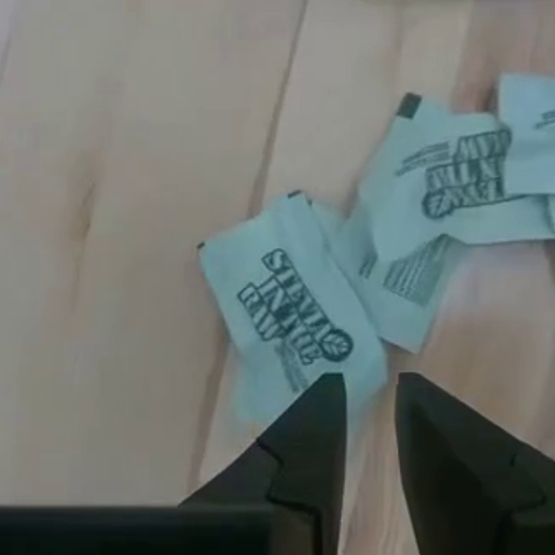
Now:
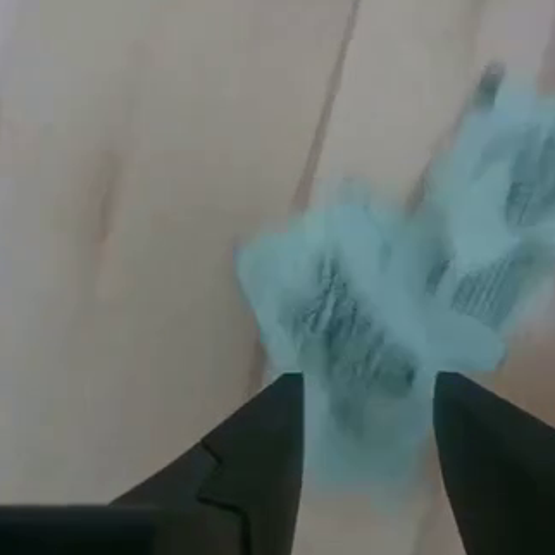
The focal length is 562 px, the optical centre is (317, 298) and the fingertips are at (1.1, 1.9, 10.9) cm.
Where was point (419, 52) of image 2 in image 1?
[350, 76]
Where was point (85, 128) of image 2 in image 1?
[65, 139]
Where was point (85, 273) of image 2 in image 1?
[69, 271]
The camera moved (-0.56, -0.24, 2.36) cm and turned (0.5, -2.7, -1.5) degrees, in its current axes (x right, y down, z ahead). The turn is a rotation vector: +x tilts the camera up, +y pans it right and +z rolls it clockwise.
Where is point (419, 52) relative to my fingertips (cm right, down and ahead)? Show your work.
Match in image 1: (350, 76)
Lens distortion: small
With the camera's turn undone = (350, 76) rotated by (-0.5, 2.7, 1.5) degrees = (382, 82)
Disparity in x = 382 - 419 = -37 px
Pixels from centre = 382 - 317 = 65 px
Depth = (focal length · move right - pixels from centre · move ahead) / disparity = (562 · (-0.56) - 65 · 2.36) / (-37) = (-314.72 - 153.4) / (-37) = -468.12 / (-37) = 12.7 cm
Right of the camera = (x - centre x) · depth / focal length = (419 - 317) · 12.7 / 562 = 2.3 cm
Down from the camera = (y - centre y) · depth / focal length = (52 - 298) · 12.7 / 562 = -5.6 cm
From the fingertips = (right, down, depth) - fingertips = (2.3, -5.6, 12.7) - (1.1, 1.9, 10.9) = (1.2, -7.5, 1.8) cm
Would the fingertips close on that exact spot? no
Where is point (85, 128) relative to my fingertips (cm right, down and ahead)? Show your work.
Match in image 1: (65, 139)
Lens distortion: small
With the camera's turn undone = (65, 139) rotated by (-0.5, 2.7, 1.5) degrees = (101, 141)
Disparity in x = 101 - 85 = 16 px
Pixels from centre = 101 - 317 = -216 px
Depth = (focal length · move right - pixels from centre · move ahead) / disparity = (562 · (-0.56) - (-216) · 2.36) / 16 = (-314.72 - (-509.76)) / 16 = 195.04 / 16 = 12.2 cm
Right of the camera = (x - centre x) · depth / focal length = (85 - 317) · 12.2 / 562 = -5.0 cm
Down from the camera = (y - centre y) · depth / focal length = (128 - 298) · 12.2 / 562 = -3.7 cm
From the fingertips = (right, down, depth) - fingertips = (-5.0, -3.7, 12.2) - (1.1, 1.9, 10.9) = (-6.1, -5.6, 1.3) cm
Would the fingertips close on that exact spot? no
